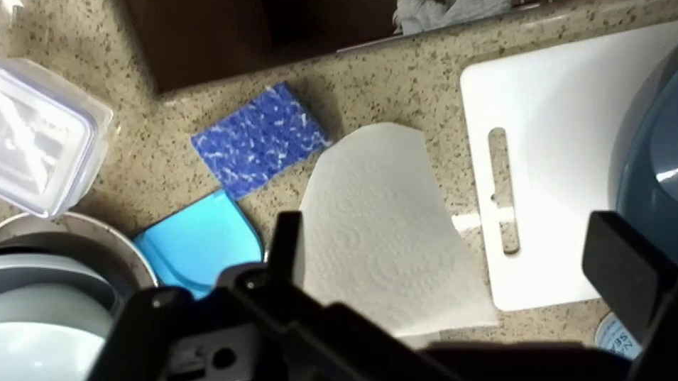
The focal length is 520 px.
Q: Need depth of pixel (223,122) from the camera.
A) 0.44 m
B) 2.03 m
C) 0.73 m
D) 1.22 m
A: A)
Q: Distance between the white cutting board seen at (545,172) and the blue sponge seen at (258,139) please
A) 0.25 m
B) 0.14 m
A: A)
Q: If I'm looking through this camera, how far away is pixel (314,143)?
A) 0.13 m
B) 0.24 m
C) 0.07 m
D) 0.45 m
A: D)
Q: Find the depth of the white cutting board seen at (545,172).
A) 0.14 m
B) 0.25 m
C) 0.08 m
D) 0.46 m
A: D)
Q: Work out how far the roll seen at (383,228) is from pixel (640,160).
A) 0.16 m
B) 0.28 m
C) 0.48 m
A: B)
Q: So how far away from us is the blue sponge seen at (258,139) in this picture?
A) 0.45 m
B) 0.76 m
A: A)
